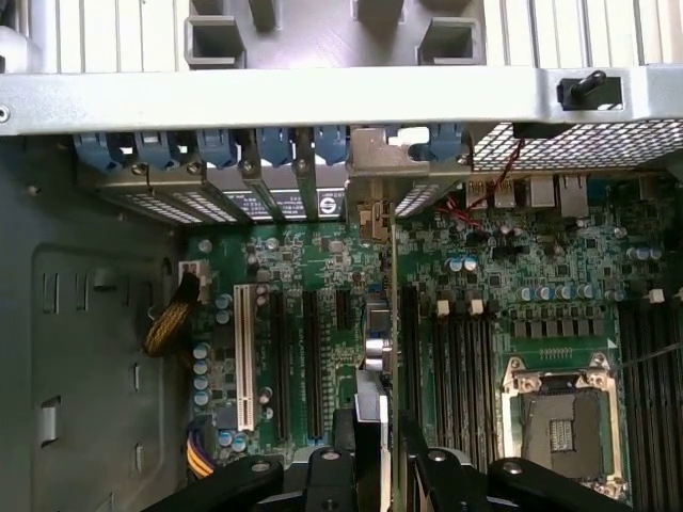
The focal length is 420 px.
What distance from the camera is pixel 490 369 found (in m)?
0.26

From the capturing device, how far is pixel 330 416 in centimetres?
26.2

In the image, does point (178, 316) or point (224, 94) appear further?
point (178, 316)

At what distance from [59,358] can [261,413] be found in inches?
5.46

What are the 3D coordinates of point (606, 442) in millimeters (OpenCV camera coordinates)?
(172, 117, 268)

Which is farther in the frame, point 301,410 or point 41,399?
point 301,410

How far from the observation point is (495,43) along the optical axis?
0.30 metres

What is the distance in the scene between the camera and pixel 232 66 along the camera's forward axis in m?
0.26

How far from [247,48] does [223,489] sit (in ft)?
0.93

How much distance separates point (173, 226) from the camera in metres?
0.26

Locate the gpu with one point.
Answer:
[391,319]

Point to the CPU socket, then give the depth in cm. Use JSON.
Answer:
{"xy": [559, 417], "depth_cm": 26.5}

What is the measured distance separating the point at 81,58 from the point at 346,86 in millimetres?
273

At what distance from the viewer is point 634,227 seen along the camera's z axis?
0.911ft

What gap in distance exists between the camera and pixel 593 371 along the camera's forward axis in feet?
0.87

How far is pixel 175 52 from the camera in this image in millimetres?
295

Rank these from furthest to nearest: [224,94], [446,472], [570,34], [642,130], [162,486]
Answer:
1. [570,34]
2. [162,486]
3. [642,130]
4. [224,94]
5. [446,472]

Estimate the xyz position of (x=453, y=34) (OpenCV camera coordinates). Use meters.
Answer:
(0.072, -0.144, 0.266)

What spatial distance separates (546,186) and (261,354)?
20.0 centimetres
